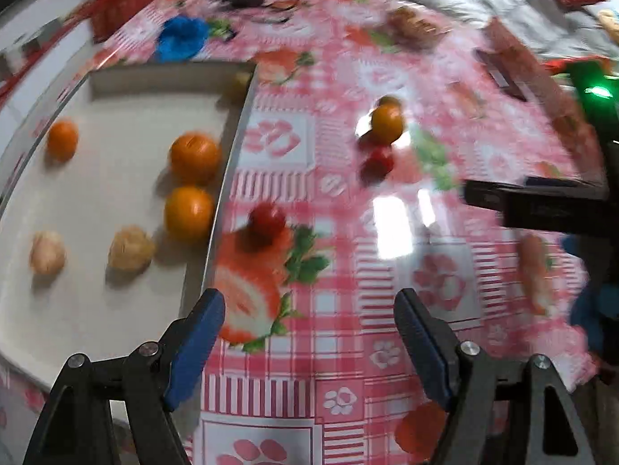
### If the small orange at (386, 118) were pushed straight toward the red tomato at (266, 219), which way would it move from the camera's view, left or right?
left

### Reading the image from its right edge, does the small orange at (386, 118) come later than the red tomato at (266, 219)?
no

